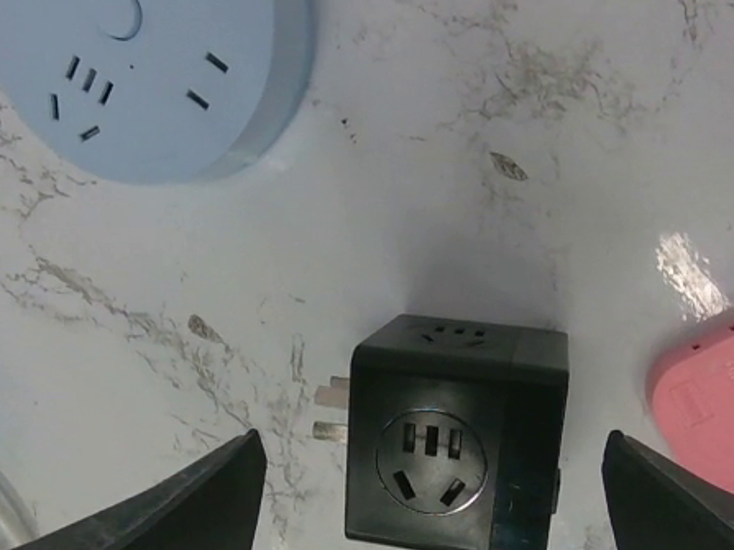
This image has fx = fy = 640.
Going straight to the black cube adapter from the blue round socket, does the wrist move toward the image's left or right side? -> Right.
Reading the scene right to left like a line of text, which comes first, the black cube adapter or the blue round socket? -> The black cube adapter.
